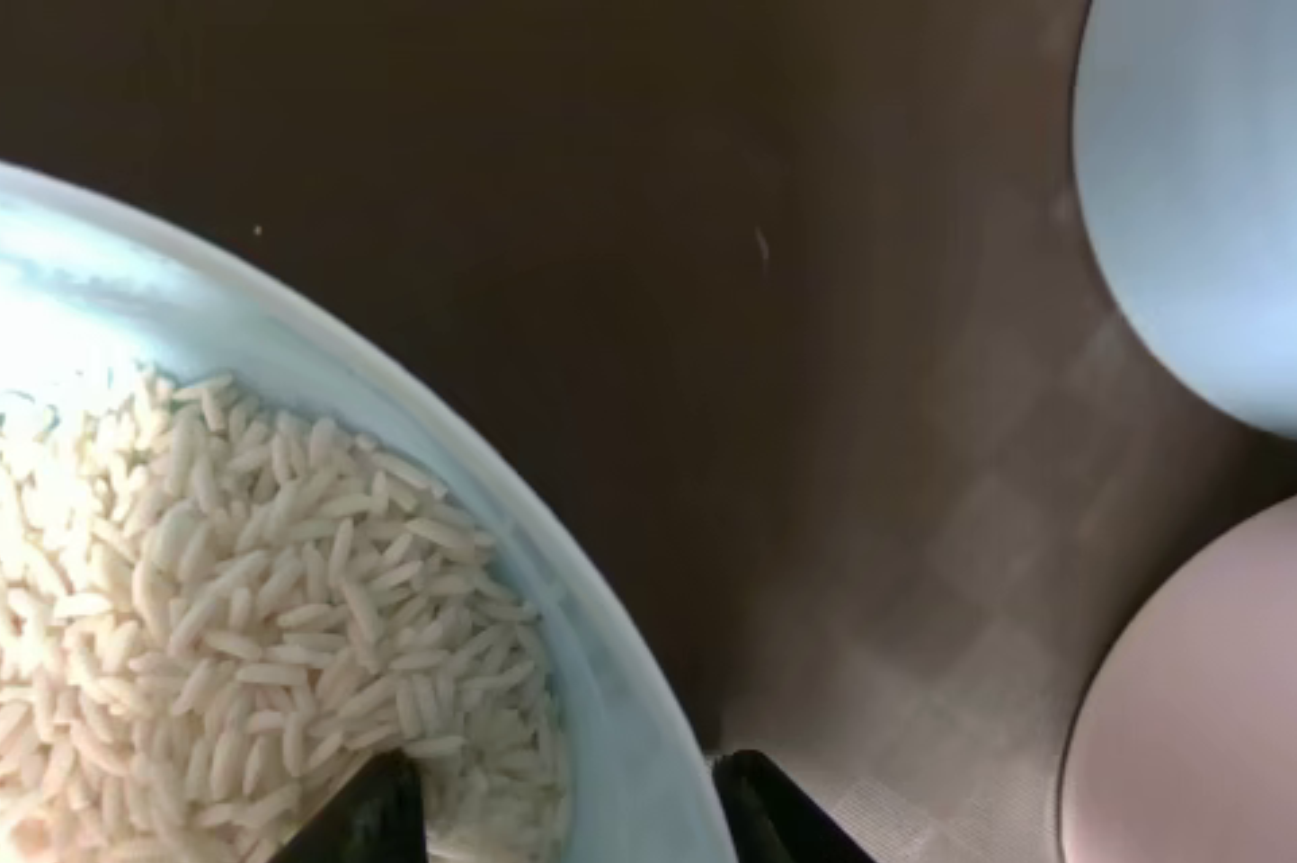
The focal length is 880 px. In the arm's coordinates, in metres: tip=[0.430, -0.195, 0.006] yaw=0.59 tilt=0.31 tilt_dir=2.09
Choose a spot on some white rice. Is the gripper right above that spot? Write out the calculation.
White rice: pixel (179, 608)
Where the gripper would land: (557, 794)
Offset right in the image ≈ -0.039 m
Offset up in the image ≈ 0.021 m
Image right, in the arm's axes = (cos(yaw), sin(yaw)) = (cos(0.59), sin(0.59)) = (0.831, 0.556)
Image up, in the arm's axes = (-sin(yaw), cos(yaw)) = (-0.556, 0.831)
Move = offset right × image right + offset up × image up = -0.039 × (0.831, 0.556) + 0.021 × (-0.556, 0.831) = (-0.044, -0.004) m
New position = tip + move = (0.430, -0.195) + (-0.044, -0.004) = (0.386, -0.199) m
Length of the move = √((-0.044)² + (-0.004)²) = 0.044 m
Lined up (within 0.02 m)? 0.044 ≥ 0.02, so no
